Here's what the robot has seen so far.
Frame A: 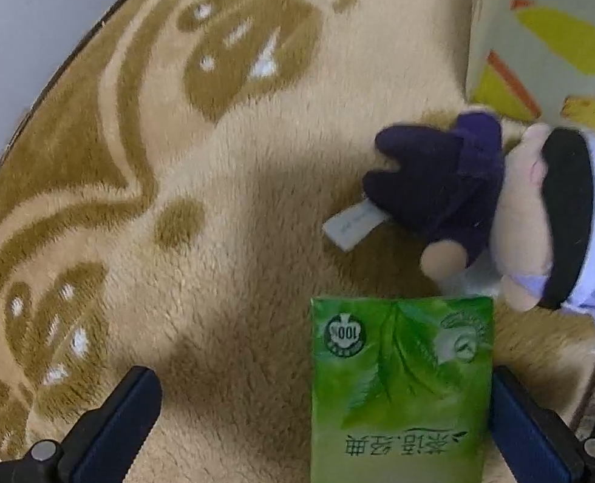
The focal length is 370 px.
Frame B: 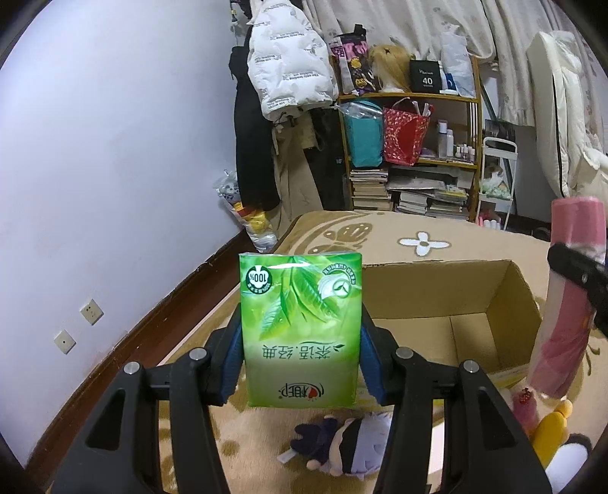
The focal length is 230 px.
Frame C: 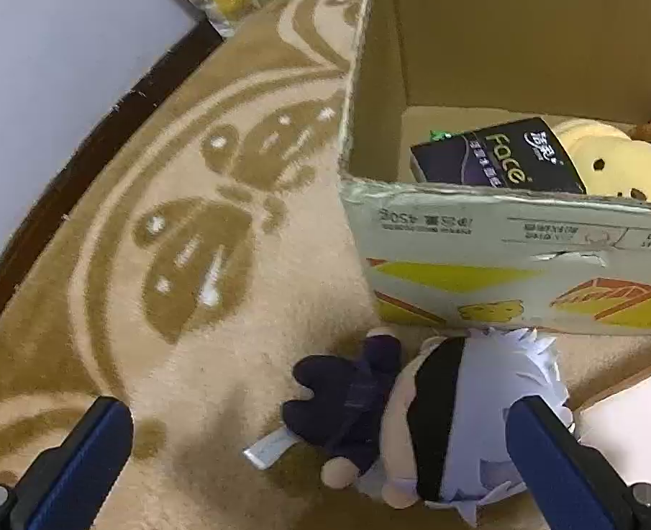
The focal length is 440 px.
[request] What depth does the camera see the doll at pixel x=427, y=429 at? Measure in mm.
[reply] 139
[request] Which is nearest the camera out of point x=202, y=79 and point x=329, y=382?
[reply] point x=329, y=382
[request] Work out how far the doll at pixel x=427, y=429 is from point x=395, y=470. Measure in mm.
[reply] 20
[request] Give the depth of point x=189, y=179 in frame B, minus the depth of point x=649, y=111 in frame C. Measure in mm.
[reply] 800
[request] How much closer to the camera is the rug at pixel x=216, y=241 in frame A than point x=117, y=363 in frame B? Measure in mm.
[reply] 589
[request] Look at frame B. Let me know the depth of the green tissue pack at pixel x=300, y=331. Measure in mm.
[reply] 90
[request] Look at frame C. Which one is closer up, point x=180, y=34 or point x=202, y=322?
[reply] point x=202, y=322
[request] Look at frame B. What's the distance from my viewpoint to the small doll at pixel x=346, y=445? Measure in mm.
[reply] 161
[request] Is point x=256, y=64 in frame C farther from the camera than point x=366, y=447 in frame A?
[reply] yes
